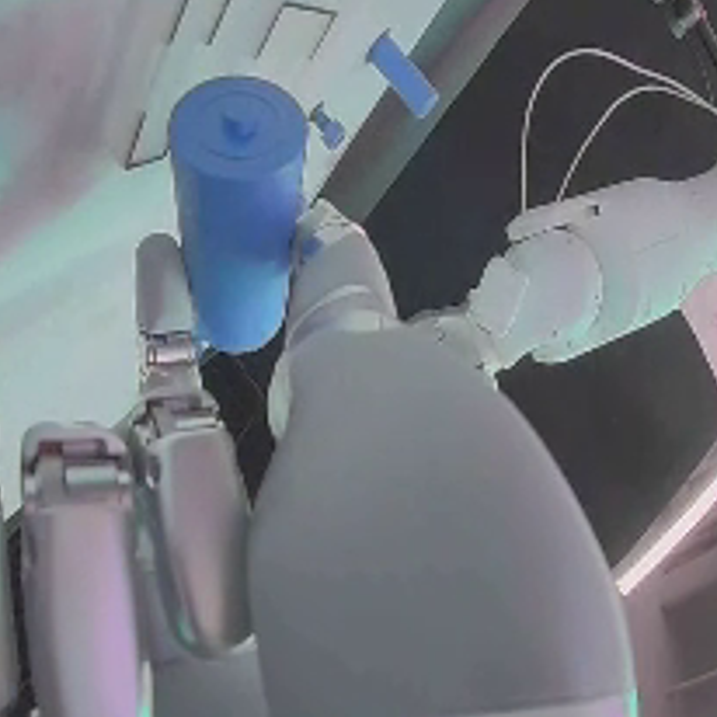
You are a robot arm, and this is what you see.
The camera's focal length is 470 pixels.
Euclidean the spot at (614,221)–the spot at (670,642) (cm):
340
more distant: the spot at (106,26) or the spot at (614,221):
spot at (614,221)
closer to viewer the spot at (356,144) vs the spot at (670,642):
spot at (356,144)
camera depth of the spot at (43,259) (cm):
14
